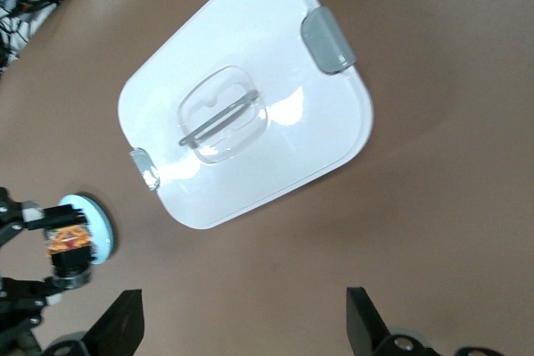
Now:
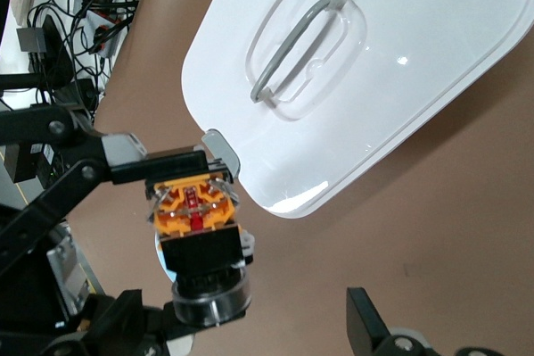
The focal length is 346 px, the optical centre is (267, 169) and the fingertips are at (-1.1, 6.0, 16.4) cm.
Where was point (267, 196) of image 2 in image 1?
[179, 210]
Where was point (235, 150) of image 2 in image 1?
[158, 169]
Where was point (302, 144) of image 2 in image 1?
[212, 180]
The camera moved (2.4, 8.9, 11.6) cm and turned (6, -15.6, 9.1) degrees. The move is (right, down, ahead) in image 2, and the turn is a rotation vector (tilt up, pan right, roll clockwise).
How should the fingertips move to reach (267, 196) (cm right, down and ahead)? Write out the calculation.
Same point in image 1: (179, 210)
Lens distortion: small
Corrected for the turn = (179, 210) rotated by (-6, 15.6, -9.1) degrees = (284, 252)
Parallax in y = 252 - 196 = 56 px
Pixels from centre = 252 - 169 = 83 px
Depth = (focal length * move down - pixels from centre * move ahead) / parallax = (346 * 8.9 - 83 * 11.6) / 56 = (3079.4 - 962.8) / 56 = 2116.6 / 56 = 37.8 cm
Right of the camera = (x - centre x) * depth / focal length = (267 - 267) * 37.8 / 346 = 0.0 cm
Down from the camera = (y - centre y) * depth / focal length = (196 - 169) * 37.8 / 346 = 2.9 cm
From the fingertips = (right, down, depth) - fingertips = (0.0, 2.9, 37.8) - (-1.1, 6.0, 16.4) = (1.1, -3.1, 21.4) cm
Between the fingers? no
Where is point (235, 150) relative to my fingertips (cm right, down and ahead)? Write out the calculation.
Same point in image 1: (158, 169)
Lens distortion: small
Corrected for the turn = (158, 169) rotated by (-6, 15.6, -9.1) degrees = (259, 214)
Parallax in y = 214 - 150 = 64 px
Pixels from centre = 214 - 169 = 45 px
Depth = (focal length * move down - pixels from centre * move ahead) / parallax = (346 * 8.9 - 45 * 11.6) / 64 = (3079.4 - 522) / 64 = 2557.4 / 64 = 40.0 cm
Right of the camera = (x - centre x) * depth / focal length = (235 - 267) * 40.0 / 346 = -3.7 cm
Down from the camera = (y - centre y) * depth / focal length = (150 - 169) * 40.0 / 346 = -2.2 cm
From the fingertips = (right, down, depth) - fingertips = (-3.7, -2.2, 40.0) - (-1.1, 6.0, 16.4) = (-2.6, -8.2, 23.6) cm
Between the fingers? no
